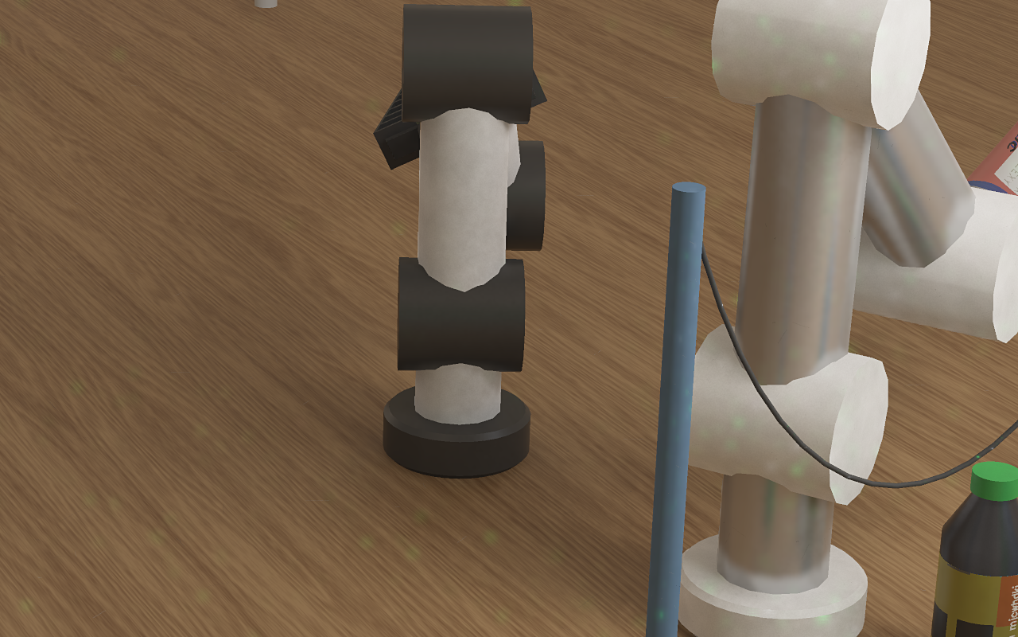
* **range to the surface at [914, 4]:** 5.0 feet
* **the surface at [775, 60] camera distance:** 5.0 feet
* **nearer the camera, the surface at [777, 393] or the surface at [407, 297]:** the surface at [777, 393]
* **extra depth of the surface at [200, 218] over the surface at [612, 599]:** 2.3 feet
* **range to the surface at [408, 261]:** 6.1 feet
